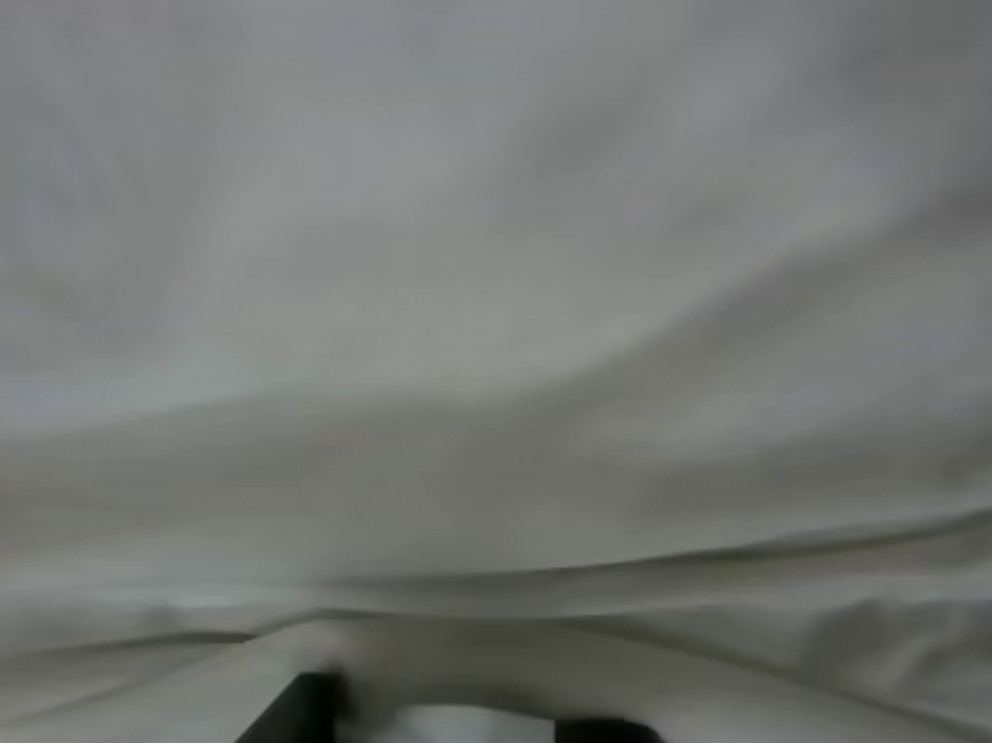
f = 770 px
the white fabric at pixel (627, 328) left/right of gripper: Right.
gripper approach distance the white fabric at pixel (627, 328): 1.0 centimetres.
